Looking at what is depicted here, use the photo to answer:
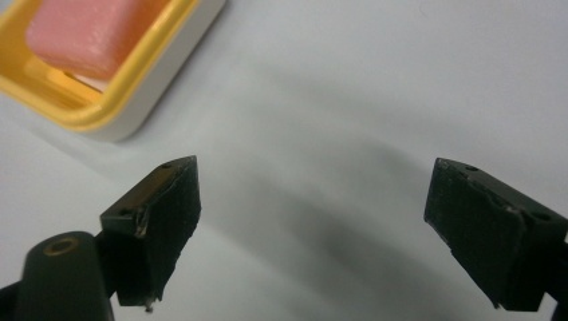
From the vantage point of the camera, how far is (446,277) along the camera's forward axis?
5.45 inches

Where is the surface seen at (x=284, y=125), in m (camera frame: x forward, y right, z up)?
(0.167, 0.001, 0.020)

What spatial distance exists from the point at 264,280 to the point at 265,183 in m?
0.049

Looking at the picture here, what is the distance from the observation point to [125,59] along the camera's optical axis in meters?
0.149

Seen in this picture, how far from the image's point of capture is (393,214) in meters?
0.149

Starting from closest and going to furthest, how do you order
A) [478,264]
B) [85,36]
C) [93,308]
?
[93,308] → [478,264] → [85,36]

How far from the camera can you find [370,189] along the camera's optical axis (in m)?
0.153

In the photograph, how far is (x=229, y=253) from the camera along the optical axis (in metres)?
0.150

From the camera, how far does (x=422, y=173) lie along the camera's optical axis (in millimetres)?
153

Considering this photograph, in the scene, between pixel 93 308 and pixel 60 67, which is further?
pixel 60 67

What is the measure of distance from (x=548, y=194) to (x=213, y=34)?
0.209m

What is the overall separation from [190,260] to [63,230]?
0.250ft

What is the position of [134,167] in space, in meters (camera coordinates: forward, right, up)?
(0.168, -0.086, -0.004)

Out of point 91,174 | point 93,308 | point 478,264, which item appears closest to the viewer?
point 93,308

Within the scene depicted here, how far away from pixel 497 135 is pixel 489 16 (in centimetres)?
7.8

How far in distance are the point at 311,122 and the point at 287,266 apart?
0.260 ft

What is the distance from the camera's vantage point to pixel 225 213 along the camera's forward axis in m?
0.156

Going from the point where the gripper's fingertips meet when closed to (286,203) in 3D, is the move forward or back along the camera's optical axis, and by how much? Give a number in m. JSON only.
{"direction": "forward", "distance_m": 0.042}

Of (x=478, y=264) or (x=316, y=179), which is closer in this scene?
(x=478, y=264)

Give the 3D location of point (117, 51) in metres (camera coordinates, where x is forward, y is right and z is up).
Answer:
(0.146, -0.084, 0.055)

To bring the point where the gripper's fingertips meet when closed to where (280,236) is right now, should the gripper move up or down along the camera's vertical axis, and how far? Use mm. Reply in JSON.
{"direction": "down", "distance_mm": 33}

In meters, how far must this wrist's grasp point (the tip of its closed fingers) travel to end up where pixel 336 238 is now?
0.052

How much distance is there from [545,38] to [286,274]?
201 mm

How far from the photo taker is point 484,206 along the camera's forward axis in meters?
0.072

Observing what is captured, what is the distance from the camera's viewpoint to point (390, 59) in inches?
6.84

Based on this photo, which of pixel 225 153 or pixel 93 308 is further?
pixel 225 153

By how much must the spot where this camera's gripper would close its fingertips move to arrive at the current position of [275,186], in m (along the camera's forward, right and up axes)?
(0.045, -0.013, -0.008)
